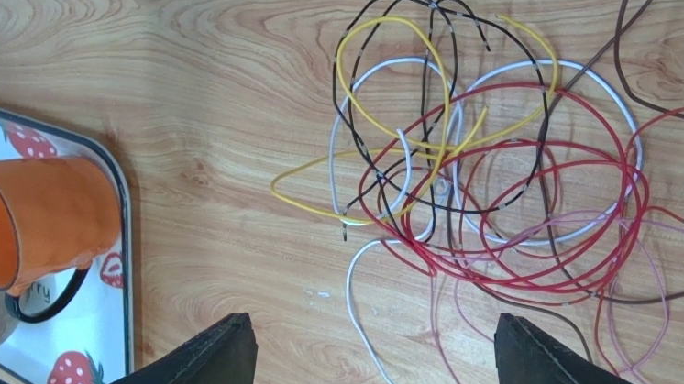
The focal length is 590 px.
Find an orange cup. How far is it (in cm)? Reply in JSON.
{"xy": [35, 218], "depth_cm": 39.4}
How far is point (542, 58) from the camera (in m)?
0.281
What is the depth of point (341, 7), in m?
0.325
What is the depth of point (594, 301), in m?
0.299
